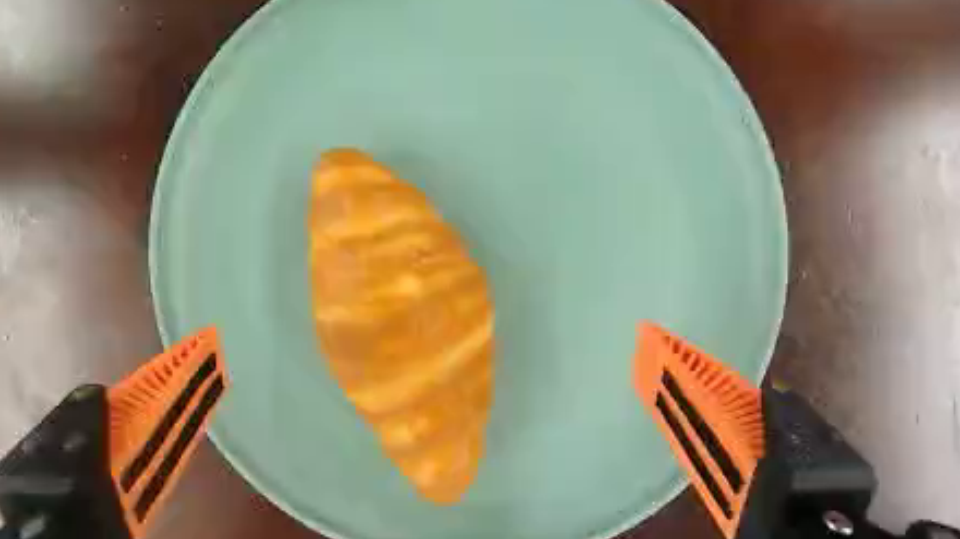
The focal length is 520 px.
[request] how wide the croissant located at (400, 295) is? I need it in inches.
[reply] 2.5
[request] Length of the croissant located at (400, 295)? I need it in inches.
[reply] 4.3
